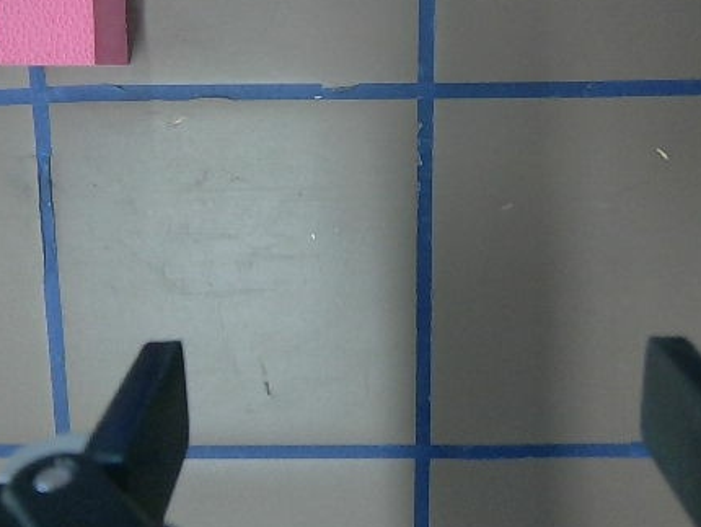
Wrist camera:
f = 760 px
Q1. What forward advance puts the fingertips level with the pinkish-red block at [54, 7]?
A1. 265mm

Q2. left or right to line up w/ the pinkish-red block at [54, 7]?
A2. left

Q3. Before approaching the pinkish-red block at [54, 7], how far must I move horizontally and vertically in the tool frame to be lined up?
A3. left by 180mm, up by 72mm

